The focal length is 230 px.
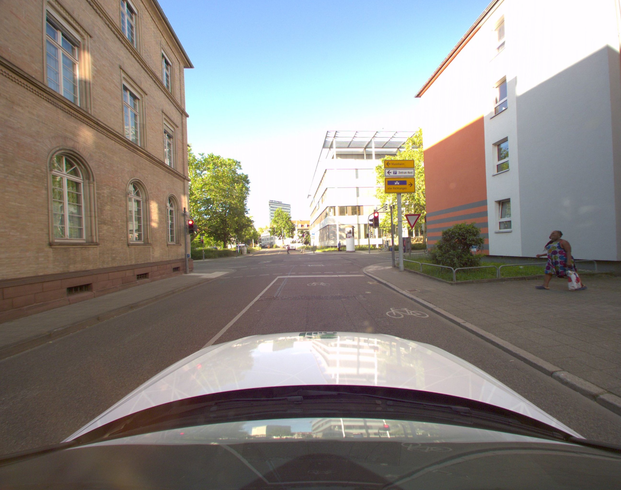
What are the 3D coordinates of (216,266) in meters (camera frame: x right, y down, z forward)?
(-8.38, 1.93, 19.77)

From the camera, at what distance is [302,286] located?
850cm

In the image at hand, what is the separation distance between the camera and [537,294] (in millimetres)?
5768

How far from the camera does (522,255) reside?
33.3 feet

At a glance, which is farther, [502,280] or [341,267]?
[341,267]

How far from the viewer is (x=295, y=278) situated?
1059cm

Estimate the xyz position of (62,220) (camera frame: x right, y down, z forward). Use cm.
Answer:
(-767, -69, 708)

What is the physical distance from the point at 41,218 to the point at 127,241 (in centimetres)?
321

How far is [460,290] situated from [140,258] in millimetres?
12327

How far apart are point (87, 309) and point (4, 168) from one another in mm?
3740

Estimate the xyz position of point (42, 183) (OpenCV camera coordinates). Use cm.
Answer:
(-727, -158, 620)

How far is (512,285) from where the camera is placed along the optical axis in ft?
22.5

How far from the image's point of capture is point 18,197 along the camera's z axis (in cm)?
565

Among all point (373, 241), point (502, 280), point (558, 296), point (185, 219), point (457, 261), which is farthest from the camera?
point (373, 241)

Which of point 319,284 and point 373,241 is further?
point 373,241

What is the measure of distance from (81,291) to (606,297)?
551 inches

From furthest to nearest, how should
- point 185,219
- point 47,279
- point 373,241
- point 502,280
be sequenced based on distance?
point 373,241 > point 185,219 > point 502,280 > point 47,279

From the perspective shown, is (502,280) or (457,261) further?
(457,261)

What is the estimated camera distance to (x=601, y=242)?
24.7ft

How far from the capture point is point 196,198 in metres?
29.4

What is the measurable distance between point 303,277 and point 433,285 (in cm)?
543

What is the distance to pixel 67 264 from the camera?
22.4ft

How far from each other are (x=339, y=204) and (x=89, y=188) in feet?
137
